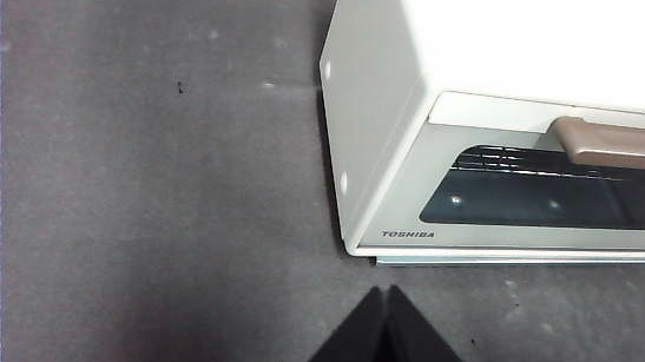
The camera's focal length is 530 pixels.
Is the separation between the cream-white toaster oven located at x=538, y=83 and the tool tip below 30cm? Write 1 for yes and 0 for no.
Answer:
1
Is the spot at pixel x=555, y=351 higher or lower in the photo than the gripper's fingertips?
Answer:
lower
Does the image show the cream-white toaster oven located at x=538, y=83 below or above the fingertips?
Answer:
above
